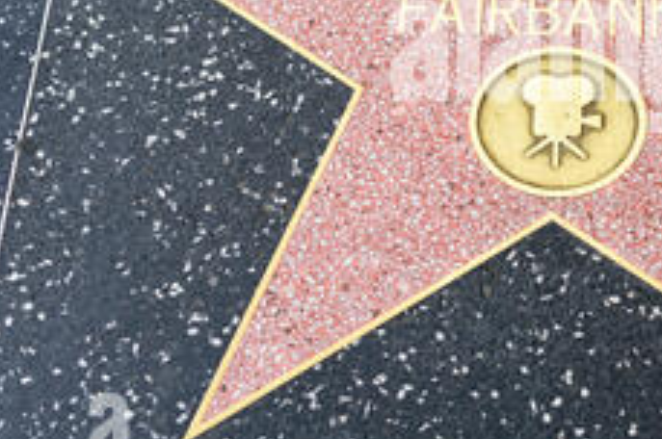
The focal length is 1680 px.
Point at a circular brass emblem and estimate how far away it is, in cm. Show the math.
Position in the image: (559, 122)
Endpoints: (472, 125), (646, 119)
Apparent span = √((646 - 472)² + (125 - 119)²) = 174 px
True span ≈ 15.2 cm
Distance from the camera = focal length · true span / apparent span = 1680 · 15.2 / 174 = 146.8 cm
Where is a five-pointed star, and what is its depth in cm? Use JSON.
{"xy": [420, 142], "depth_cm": 146.5}
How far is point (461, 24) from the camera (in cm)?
151.1
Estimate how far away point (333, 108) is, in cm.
148.5
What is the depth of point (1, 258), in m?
1.440
